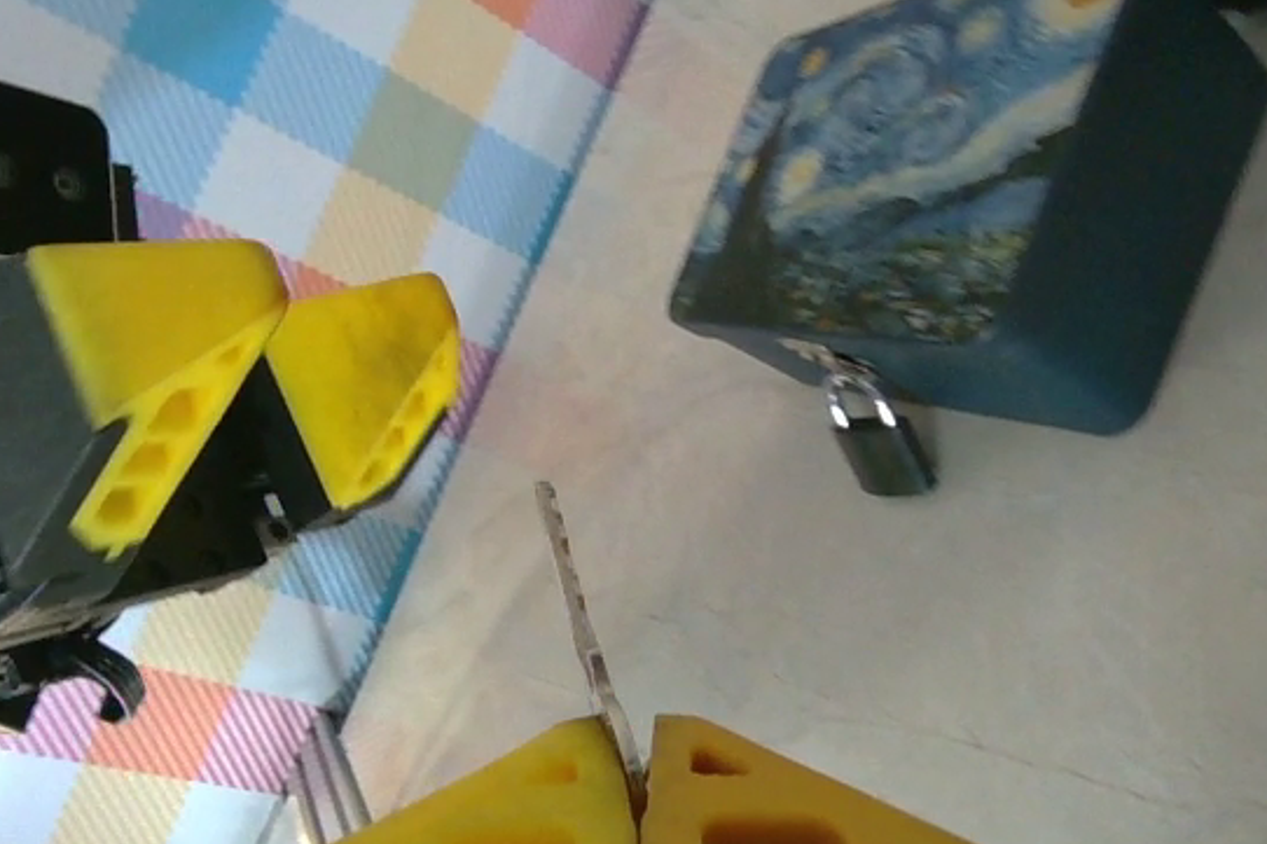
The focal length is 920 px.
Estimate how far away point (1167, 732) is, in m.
0.234
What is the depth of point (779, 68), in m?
0.376
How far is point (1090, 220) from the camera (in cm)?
24.1
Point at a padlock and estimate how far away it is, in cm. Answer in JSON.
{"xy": [880, 443], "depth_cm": 32.2}
